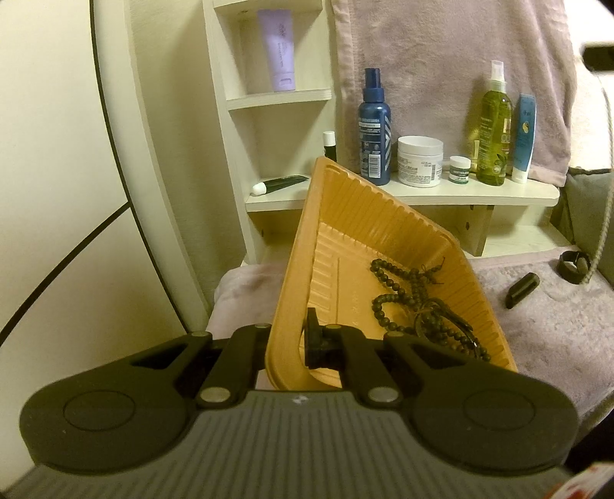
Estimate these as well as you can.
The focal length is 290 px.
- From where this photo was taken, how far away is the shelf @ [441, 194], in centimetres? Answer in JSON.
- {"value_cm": 32.9}
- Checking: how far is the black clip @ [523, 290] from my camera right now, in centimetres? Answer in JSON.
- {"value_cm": 27.3}
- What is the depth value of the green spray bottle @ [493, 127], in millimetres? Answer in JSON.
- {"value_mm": 302}
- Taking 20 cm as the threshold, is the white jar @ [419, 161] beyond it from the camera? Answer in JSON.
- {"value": true}
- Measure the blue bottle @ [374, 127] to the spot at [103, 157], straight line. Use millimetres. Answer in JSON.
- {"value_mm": 392}
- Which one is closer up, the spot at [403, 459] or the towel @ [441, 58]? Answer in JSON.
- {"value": "spot at [403, 459]"}
